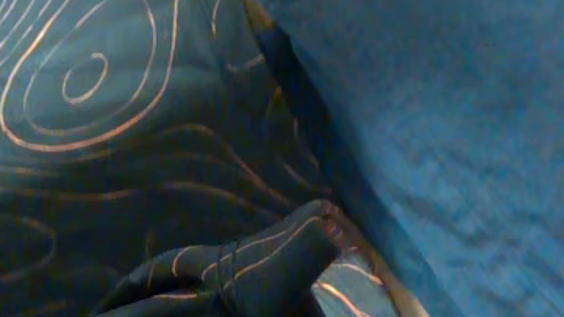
How much distance separates the camera from the navy cloth seen at (469, 74)? Tell me briefly. Depth: 0.204 metres.
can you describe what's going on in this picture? it's a close, slightly blurry view of soft fabric. a dark teal piece with light orange wavy lines and rings covers the left side and bunches up into a fold near the bottom. a plainer blue fabric fills the right side.
Let me know whether the spot at pixel (217, 130) is farther from the camera than 0.4 metres. Return a boolean. false
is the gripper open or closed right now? can't tell, since no gripper fingers are clearly visible in the photo.
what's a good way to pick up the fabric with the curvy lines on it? pinch the bunched-up fold near the bottom and lift it gently so the rest of the fabric can follow.
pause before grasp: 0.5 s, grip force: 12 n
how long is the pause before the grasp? the pause before the grasp is 0.5 s.
